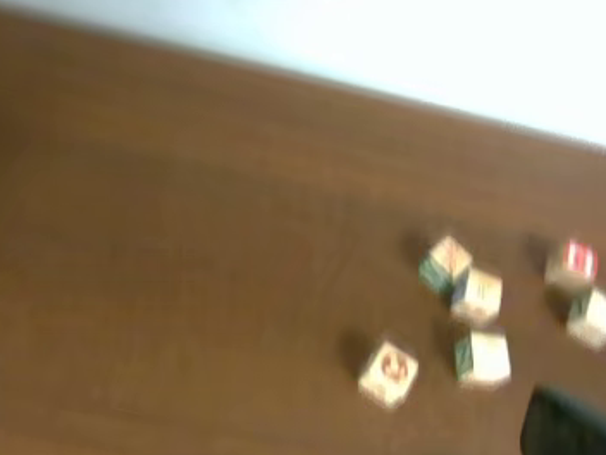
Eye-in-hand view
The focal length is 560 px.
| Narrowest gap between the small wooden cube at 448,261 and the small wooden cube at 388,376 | 8.8 cm |
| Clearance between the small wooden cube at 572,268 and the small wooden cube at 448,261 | 9.2 cm |
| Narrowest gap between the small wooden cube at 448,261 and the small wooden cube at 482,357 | 4.2 cm |
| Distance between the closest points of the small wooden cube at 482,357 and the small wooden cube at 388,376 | 4.9 cm |
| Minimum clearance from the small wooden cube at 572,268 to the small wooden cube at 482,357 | 9.3 cm |
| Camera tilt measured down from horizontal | 55 deg |
